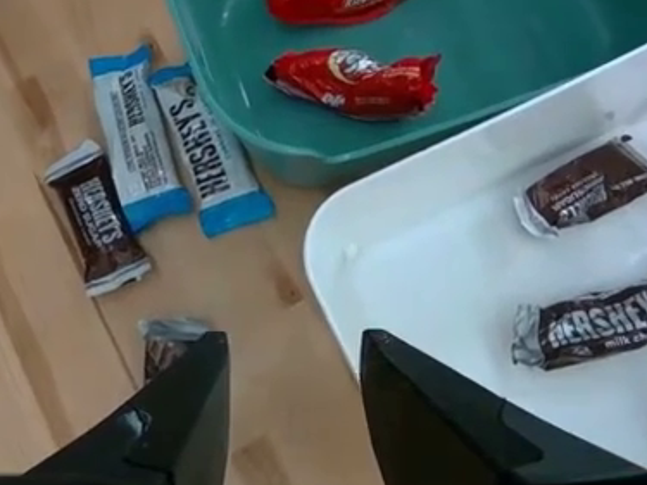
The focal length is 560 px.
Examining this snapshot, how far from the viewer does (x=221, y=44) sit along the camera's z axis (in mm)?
280

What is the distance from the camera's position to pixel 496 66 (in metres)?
0.282

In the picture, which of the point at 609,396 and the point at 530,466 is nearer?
the point at 530,466

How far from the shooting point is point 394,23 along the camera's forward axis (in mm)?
288

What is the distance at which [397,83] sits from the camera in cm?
24.9

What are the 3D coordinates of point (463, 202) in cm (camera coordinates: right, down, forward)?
(6.1, -1.7, 26.2)

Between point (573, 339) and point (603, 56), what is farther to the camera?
point (603, 56)

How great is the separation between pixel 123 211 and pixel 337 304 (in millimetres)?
133

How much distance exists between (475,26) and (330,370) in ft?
0.589

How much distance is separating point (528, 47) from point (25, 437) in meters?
0.298

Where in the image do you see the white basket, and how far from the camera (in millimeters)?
(535, 270), 257 millimeters

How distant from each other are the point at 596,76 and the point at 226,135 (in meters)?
0.149

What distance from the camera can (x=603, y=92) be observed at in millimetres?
215

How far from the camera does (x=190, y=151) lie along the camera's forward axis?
0.262m

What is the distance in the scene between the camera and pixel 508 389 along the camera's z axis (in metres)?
0.244

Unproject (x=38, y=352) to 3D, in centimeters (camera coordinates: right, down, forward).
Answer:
(-13.4, 5.2, 24.9)

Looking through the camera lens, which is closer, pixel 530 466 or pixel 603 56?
pixel 530 466

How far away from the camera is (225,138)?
0.262m
